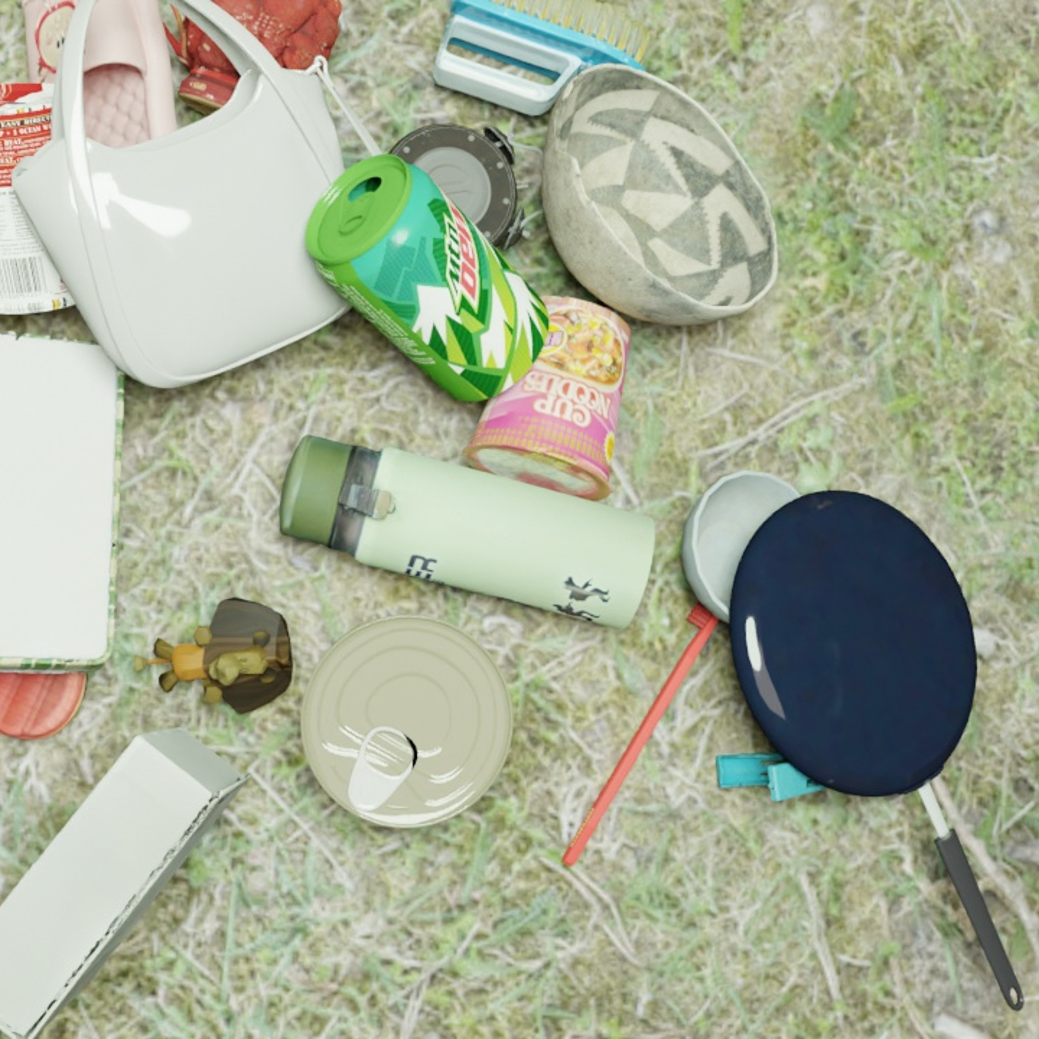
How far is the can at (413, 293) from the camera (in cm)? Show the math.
Opposite edges: (332, 183), (524, 375)
Physical size across the line of sight ≈ 16.0 cm
Apparent size = √((524 - 332)² + (375 - 183)²) = 272 px
Focal length ≈ 1320 px
Distance = focal length × physical size / apparent size = 1320 × 16.0 / 272 = 77.6 cm
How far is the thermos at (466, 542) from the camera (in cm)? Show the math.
Opposite edges: (282, 484), (648, 578)
Physical size across the line of sight ≈ 23.8 cm
Apparent size = √((648 - 282)² + (578 - 484)²) = 378 px
Distance = focal length × physical size / apparent size = 1320 × 23.8 / 378 = 83.1 cm
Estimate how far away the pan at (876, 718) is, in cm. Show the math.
Opposite edges: (798, 496), (1019, 1007)
Physical size across the line of sight ≈ 35.7 cm
Apparent size = √((1019 - 798)² + (1007 - 496)²) = 557 px
Distance = focal length × physical size / apparent size = 1320 × 35.7 / 557 = 84.6 cm
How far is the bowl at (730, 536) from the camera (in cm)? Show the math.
Opposite edges: (770, 473), (697, 600)
Physical size across the line of sight ≈ 9.5 cm
Apparent size = √((770 - 697)² + (600 - 473)²) = 146 px
Distance = focal length × physical size / apparent size = 1320 × 9.5 / 146 = 85.9 cm
